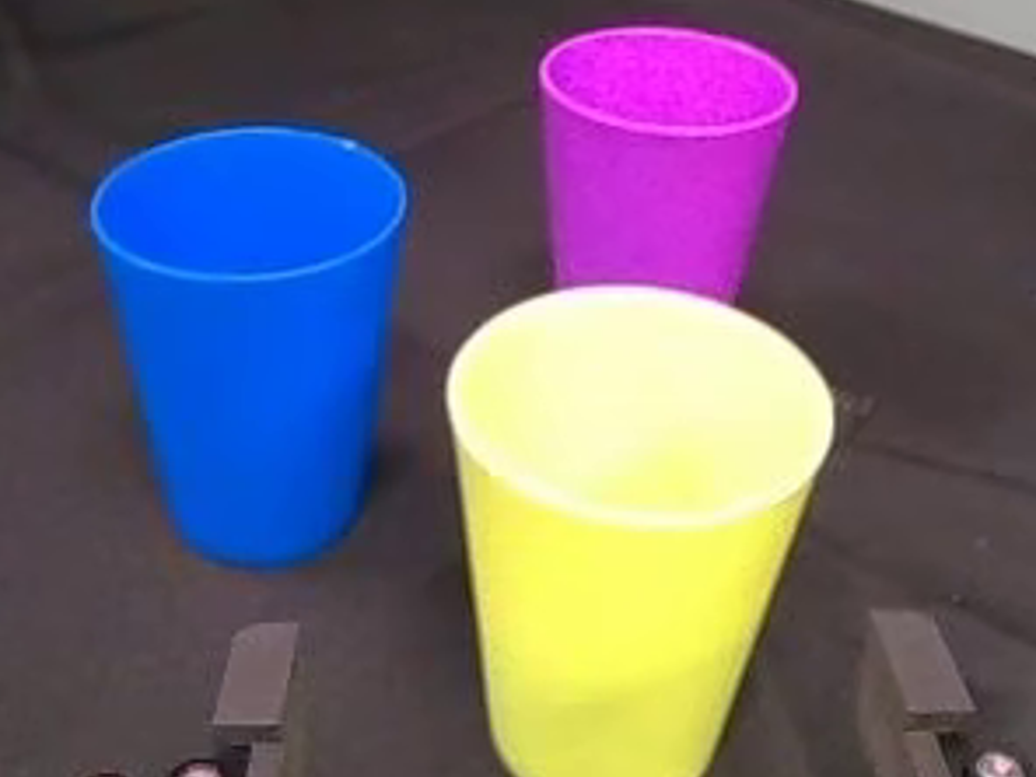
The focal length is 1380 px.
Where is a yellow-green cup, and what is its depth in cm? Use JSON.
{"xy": [631, 533], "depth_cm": 20.7}
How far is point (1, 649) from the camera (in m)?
0.28
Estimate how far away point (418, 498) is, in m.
0.33
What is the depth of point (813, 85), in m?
0.54
